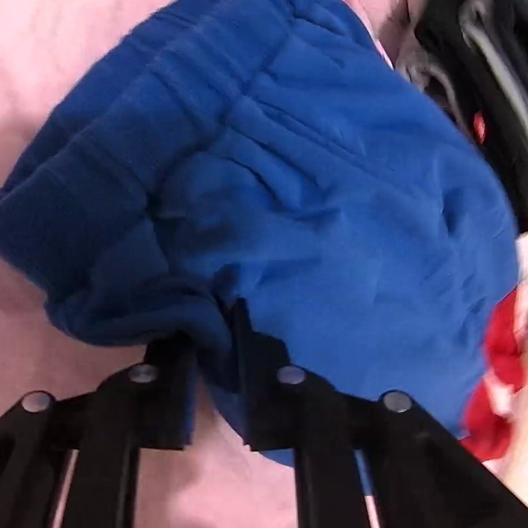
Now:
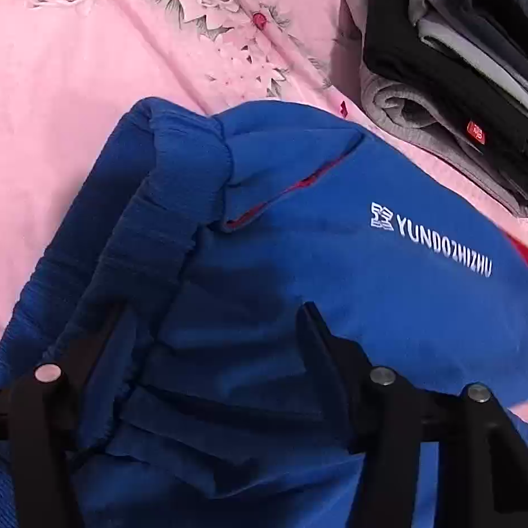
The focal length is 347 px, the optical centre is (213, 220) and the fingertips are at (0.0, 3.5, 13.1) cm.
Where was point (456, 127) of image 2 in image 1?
[464, 117]
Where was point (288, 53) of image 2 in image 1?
[351, 1]
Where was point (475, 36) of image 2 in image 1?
[505, 51]
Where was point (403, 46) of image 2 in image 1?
[448, 28]
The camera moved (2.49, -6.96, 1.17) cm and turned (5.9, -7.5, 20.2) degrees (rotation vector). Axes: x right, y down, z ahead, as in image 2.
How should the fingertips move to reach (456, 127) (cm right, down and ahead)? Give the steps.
Same point in image 1: (464, 117)
Lens distortion: too large to triangulate
Depth ≈ 18.9 cm
Right of the camera ≈ 16.7 cm
Down from the camera ≈ -6.3 cm
From the fingertips = (right, down, depth) − fingertips = (16.7, -6.3, 18.9) − (0.0, 3.5, 13.1) = (16.7, -9.8, 5.8) cm
Would closing now pinch that exact spot? no
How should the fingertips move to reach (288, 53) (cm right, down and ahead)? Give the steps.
Same point in image 1: (351, 1)
Lens distortion: too large to triangulate
Depth ≈ 21.4 cm
Right of the camera ≈ 5.1 cm
Down from the camera ≈ -11.4 cm
From the fingertips = (right, down, depth) − fingertips = (5.1, -11.4, 21.4) − (0.0, 3.5, 13.1) = (5.1, -14.9, 8.3) cm
Would closing now pinch that exact spot? no
